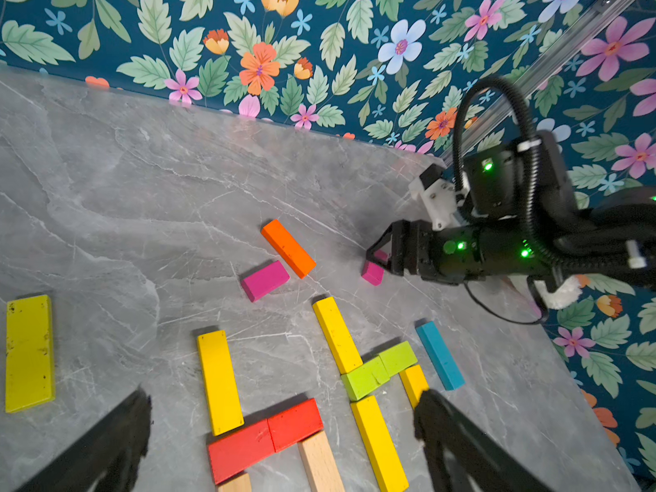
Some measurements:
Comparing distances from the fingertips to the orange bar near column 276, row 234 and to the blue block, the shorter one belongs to the orange bar.
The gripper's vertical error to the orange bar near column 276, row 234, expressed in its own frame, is 7.9 cm down.
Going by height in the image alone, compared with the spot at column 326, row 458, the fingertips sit higher.
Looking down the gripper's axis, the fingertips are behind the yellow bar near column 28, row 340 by 11.8 cm.
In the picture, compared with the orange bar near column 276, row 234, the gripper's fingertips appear lower.
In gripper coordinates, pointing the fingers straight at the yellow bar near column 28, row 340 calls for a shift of 22.8 cm to the left and 8.9 cm down.
